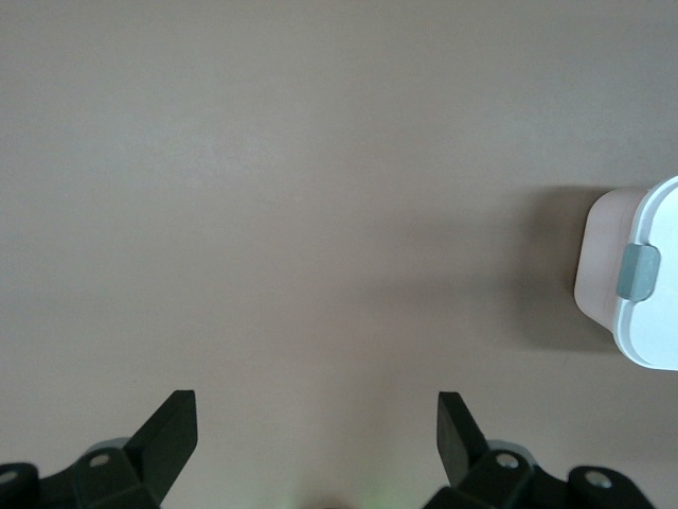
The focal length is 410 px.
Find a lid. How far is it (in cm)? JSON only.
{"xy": [646, 331], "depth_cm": 48.5}
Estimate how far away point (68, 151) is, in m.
0.57
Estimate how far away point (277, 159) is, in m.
0.58
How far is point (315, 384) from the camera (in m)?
0.65
